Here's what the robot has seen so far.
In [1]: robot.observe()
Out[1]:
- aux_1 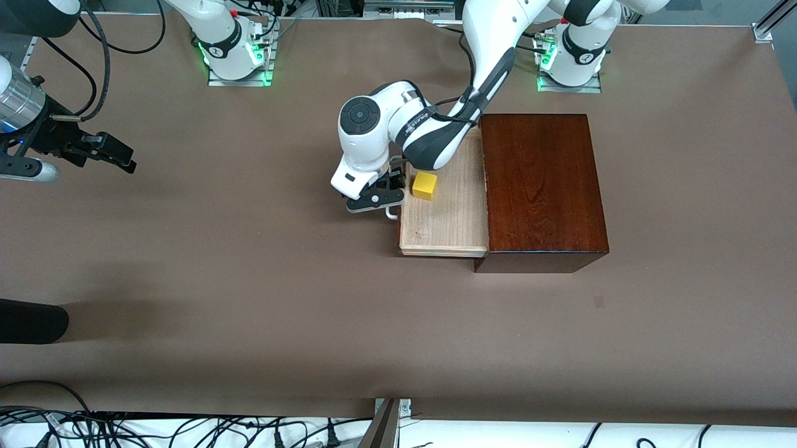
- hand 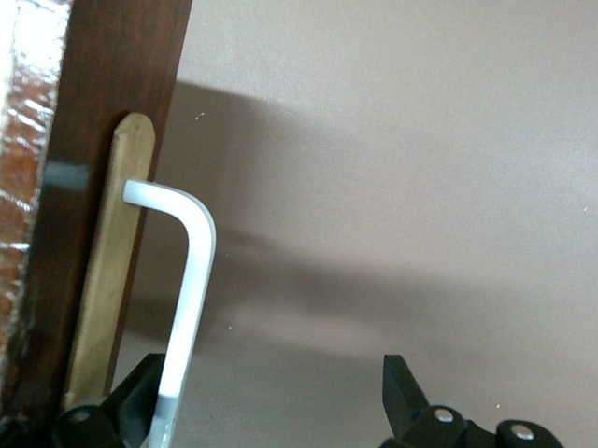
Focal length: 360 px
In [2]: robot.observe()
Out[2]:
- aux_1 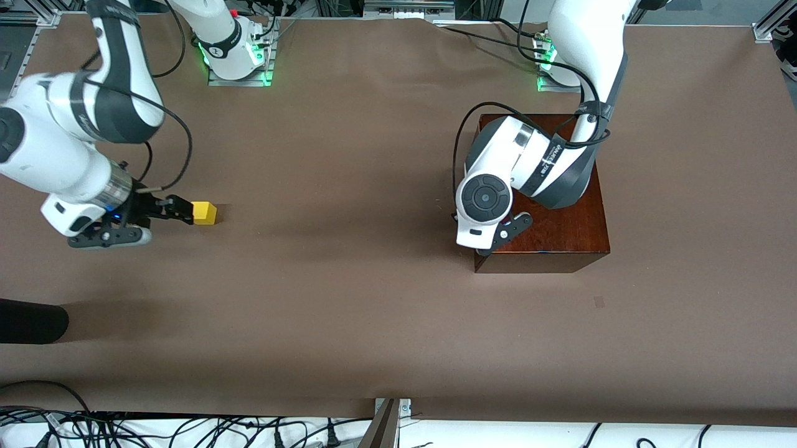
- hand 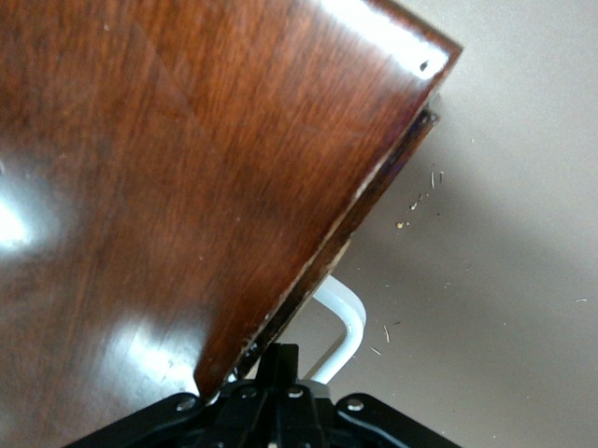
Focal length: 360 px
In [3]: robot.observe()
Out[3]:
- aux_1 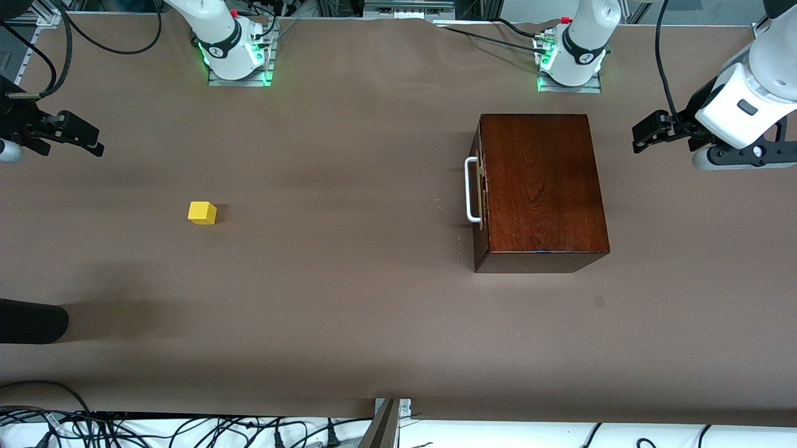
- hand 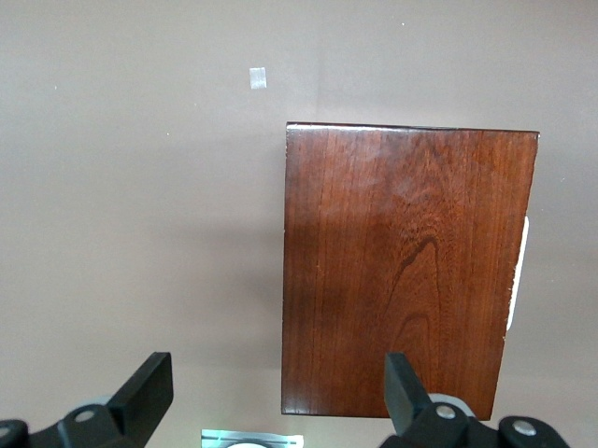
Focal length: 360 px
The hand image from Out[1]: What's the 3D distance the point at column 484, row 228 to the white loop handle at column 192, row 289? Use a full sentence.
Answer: As the crow flies, the point at column 484, row 228 to the white loop handle at column 192, row 289 is 218 millimeters.
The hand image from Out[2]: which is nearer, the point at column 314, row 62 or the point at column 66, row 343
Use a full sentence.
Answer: Comparing how far the point at column 314, row 62 and the point at column 66, row 343 are from the camera, the nearer is the point at column 314, row 62.
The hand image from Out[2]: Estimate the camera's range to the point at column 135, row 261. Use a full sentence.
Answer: The depth at the point at column 135, row 261 is 108 millimeters.
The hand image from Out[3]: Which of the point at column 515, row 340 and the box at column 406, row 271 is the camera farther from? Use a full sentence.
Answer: Depth comparison of the point at column 515, row 340 and the box at column 406, row 271: the farther is the point at column 515, row 340.
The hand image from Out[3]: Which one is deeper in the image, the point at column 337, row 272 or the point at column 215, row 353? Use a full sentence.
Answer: Out of the point at column 215, row 353 and the point at column 337, row 272, the one further from the camera is the point at column 215, row 353.
